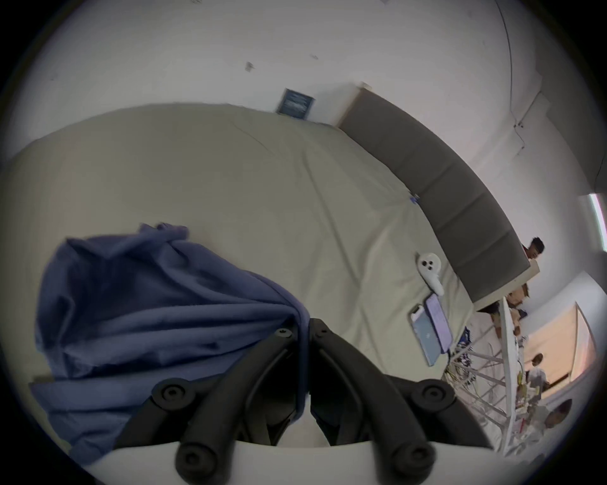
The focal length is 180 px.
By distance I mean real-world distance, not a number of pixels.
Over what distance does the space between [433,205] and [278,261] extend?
641 mm

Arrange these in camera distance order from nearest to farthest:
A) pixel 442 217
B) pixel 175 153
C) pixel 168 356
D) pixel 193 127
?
pixel 168 356 < pixel 175 153 < pixel 193 127 < pixel 442 217

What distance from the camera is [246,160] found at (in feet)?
1.007

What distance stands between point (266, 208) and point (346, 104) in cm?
92.8

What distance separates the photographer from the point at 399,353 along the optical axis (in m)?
0.228

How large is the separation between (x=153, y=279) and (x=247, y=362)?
15.3cm

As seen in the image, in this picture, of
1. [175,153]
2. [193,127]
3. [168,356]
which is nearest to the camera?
[168,356]

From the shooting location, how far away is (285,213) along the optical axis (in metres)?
0.274

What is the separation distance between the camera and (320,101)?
80.7 centimetres

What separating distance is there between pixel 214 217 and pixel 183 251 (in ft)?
0.281

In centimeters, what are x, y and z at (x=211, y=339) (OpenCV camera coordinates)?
(-7.6, 8.0, 12.2)

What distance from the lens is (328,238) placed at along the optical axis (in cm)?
28.2

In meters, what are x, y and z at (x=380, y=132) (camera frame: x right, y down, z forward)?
(0.353, -0.510, 0.675)

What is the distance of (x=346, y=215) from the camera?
1.071 feet

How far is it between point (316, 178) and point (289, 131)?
20.3 cm

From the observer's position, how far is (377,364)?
0.676 feet

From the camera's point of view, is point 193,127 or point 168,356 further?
point 193,127

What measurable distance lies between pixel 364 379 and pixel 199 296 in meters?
0.146

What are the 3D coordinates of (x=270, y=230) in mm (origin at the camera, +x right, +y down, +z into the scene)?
(-46, -18, 249)

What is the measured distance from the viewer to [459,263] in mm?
496

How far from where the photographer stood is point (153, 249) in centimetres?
13.9

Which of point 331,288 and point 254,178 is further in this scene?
point 254,178

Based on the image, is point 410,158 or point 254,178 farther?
point 410,158
